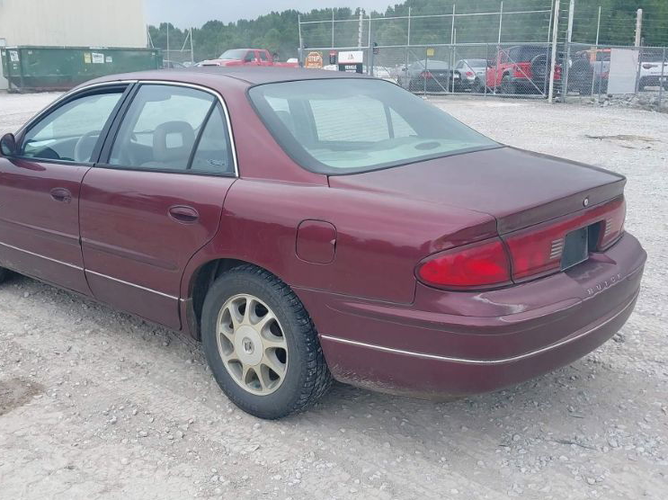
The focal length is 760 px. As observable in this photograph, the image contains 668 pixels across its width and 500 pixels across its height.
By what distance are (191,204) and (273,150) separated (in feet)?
1.59

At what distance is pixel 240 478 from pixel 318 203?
1.17 metres

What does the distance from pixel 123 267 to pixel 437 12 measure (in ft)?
106

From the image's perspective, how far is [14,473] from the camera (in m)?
3.05

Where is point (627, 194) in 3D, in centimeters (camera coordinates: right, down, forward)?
(321, -60, 845)

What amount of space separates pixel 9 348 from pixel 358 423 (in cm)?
216

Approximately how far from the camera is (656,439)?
335 centimetres

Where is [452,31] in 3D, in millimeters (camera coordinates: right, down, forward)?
(4319, -7993, 28140)

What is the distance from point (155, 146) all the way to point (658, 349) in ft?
9.74

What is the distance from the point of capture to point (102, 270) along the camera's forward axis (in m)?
4.07

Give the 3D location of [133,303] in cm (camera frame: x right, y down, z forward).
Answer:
(-107, 29, 398)

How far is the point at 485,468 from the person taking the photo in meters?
3.15

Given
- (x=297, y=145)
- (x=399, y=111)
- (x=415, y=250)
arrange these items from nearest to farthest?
(x=415, y=250) → (x=297, y=145) → (x=399, y=111)

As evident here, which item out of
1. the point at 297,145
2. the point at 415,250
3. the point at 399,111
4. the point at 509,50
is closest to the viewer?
the point at 415,250

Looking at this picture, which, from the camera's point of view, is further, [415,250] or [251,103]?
[251,103]

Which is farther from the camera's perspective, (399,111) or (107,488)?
(399,111)

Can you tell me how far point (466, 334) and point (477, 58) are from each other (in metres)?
25.5

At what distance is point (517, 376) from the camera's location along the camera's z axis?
9.74 ft

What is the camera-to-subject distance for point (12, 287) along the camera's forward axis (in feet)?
17.6

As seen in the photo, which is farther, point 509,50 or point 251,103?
point 509,50

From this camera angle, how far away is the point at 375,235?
295cm

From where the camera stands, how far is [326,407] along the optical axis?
3662mm

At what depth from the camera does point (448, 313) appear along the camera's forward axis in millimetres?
2847
